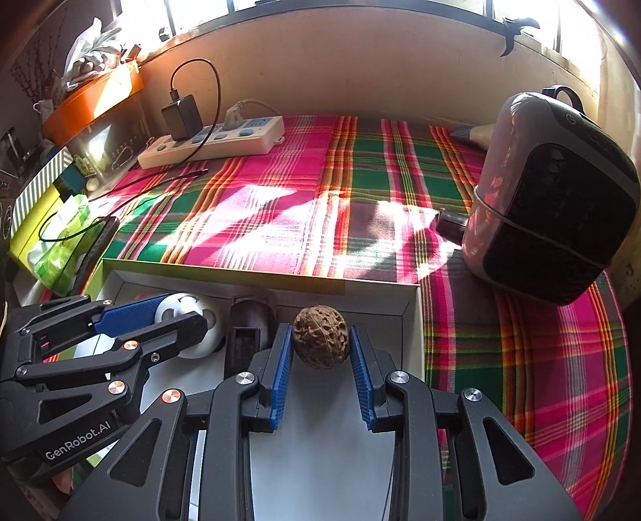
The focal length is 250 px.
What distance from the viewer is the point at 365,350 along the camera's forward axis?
0.094 metres

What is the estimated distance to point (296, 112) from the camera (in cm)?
36.1

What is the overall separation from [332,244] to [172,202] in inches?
7.70

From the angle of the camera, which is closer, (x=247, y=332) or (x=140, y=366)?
(x=140, y=366)

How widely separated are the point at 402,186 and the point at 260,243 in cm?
14.3

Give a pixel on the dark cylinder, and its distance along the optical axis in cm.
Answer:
(451,223), 17.7 cm

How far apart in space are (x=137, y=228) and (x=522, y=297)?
375 millimetres

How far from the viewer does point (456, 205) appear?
20.0 centimetres

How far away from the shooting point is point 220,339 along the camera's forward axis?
5.32 inches

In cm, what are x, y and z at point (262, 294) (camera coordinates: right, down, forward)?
(-3.2, 1.5, 13.6)

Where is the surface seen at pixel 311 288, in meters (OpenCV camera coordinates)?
(-0.004, 0.010, 0.129)

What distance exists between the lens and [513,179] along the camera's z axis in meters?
0.088

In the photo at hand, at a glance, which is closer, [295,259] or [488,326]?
[488,326]

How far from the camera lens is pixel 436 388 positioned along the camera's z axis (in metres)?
0.116

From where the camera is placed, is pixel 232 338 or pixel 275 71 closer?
pixel 232 338

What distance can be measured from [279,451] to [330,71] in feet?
1.476

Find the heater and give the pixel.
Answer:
(553,200)

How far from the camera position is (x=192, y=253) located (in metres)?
0.188

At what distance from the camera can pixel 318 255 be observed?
0.176 m
